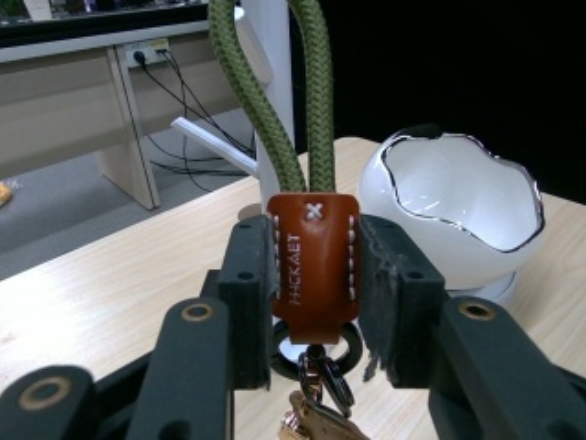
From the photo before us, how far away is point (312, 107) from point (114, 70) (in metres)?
1.448

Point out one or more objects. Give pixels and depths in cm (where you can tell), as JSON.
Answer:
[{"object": "white egg-shaped bowl", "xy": [453, 215]}, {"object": "dark ring", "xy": [317, 352]}, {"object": "white post", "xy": [273, 55], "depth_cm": 17.2}]

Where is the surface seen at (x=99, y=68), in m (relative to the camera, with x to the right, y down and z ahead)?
(-0.648, -0.507, 1.311)

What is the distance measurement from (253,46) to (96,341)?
0.246m

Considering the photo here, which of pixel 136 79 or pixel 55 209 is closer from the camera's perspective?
pixel 136 79

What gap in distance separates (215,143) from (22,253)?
1.591 m

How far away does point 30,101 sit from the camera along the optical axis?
4.008 ft

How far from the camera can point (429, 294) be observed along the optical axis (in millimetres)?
74

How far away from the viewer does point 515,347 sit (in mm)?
61

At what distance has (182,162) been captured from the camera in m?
2.046

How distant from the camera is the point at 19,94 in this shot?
1192mm

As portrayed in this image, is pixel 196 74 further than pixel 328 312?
Yes

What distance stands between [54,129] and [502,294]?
1.432 meters

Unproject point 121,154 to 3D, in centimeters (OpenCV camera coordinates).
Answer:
(-71.7, -27.2, 164.4)

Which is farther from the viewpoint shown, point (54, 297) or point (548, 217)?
point (548, 217)

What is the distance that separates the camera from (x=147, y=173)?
5.279ft

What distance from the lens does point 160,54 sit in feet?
4.628

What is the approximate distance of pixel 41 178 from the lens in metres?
1.991
